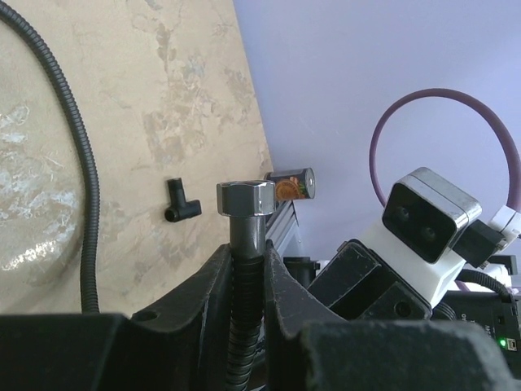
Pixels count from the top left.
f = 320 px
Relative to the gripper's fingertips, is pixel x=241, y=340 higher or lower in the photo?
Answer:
Lower
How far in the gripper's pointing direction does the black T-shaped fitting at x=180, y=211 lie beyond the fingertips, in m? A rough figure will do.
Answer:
0.21 m
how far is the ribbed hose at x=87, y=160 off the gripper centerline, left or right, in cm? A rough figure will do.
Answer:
Left: 19 cm
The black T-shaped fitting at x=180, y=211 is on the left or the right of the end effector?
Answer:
Left
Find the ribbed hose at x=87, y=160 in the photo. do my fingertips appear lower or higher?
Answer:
Lower
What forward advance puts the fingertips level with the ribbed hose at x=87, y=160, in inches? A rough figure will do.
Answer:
7 in
